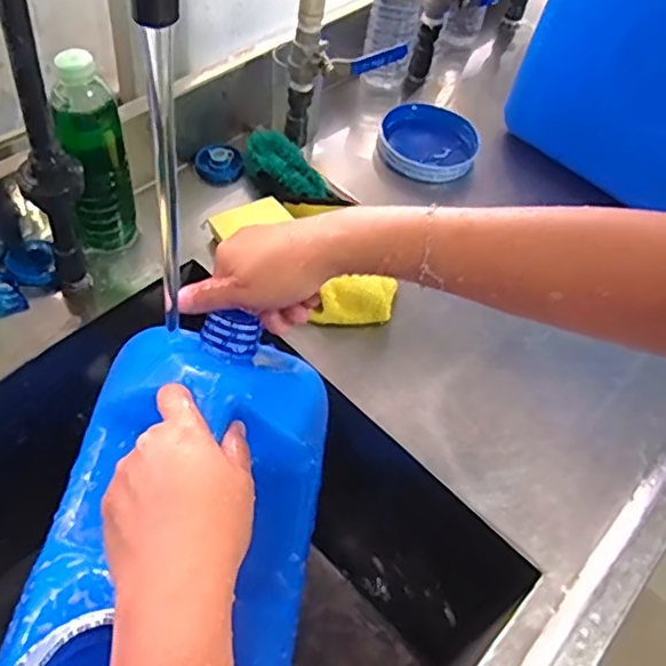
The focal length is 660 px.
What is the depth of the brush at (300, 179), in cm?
74.3
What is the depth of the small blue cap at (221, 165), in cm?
77.9
